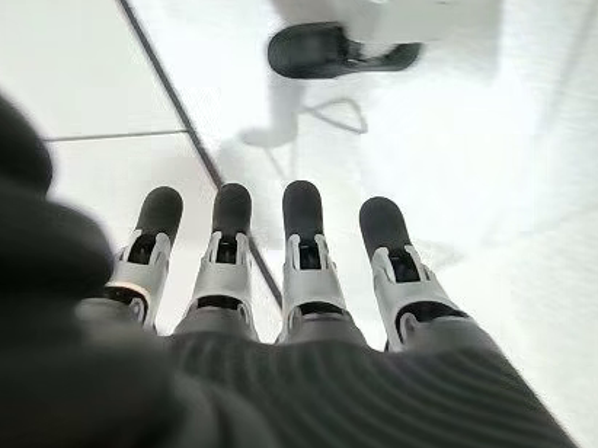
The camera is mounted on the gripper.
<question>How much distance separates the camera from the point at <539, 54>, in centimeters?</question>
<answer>50.2</answer>
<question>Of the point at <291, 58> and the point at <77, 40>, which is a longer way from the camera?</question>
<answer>point at <291, 58></answer>
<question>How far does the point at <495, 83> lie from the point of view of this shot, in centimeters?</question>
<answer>51.3</answer>
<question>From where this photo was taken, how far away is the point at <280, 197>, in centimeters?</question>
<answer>56.8</answer>
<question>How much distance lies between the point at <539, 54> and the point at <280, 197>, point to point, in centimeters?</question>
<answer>32.1</answer>
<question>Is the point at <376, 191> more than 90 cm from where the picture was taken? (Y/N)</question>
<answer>N</answer>
